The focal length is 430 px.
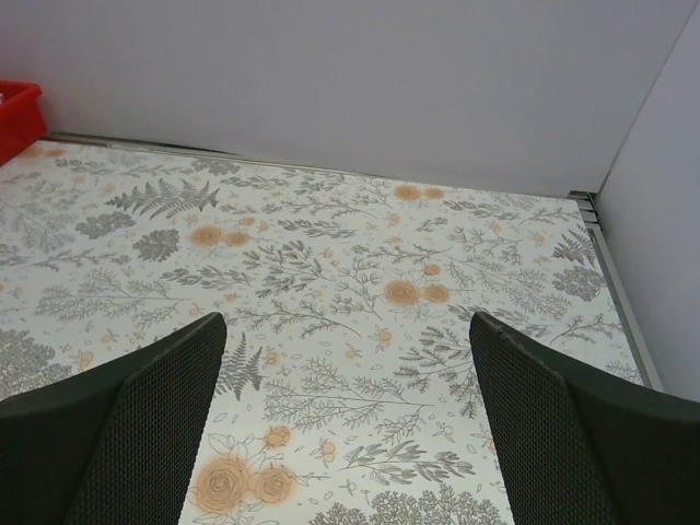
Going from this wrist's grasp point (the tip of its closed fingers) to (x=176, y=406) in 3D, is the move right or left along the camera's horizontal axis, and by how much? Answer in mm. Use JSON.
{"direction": "left", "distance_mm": 43}

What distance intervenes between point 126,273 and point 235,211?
0.537ft

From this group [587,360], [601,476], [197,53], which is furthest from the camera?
[197,53]

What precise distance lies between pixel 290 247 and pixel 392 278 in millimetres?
135

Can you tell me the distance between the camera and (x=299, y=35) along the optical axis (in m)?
0.583

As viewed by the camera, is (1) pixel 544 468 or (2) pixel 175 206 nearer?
(1) pixel 544 468

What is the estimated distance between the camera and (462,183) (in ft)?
2.269

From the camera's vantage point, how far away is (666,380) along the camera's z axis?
1.470ft

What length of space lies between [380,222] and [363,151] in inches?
6.26

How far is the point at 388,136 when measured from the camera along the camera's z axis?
0.660m

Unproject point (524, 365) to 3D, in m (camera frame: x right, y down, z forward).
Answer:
(0.042, 0.024, 0.103)

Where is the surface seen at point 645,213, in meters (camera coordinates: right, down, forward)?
(0.368, -0.067, 0.529)

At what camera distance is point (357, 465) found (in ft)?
1.161

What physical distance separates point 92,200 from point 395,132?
450 millimetres

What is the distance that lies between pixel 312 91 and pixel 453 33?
0.211 meters

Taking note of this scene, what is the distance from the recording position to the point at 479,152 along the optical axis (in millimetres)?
651

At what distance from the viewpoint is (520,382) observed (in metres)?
0.106

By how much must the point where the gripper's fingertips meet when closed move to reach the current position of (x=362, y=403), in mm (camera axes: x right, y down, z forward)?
(13, 105, 245)

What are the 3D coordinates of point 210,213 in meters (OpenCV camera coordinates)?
(-0.192, -0.074, 0.589)

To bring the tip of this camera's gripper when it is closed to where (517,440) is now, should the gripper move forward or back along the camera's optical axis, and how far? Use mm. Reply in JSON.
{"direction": "back", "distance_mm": 42}

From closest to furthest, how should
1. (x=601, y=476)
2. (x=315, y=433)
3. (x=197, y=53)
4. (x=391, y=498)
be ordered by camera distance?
(x=601, y=476), (x=391, y=498), (x=315, y=433), (x=197, y=53)

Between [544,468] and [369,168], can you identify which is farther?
[369,168]

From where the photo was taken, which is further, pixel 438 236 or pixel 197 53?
pixel 197 53

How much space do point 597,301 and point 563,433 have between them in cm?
47.9

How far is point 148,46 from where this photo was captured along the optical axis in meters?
0.633

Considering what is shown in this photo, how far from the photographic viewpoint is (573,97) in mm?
574

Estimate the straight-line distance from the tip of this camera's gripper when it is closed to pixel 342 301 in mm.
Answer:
334
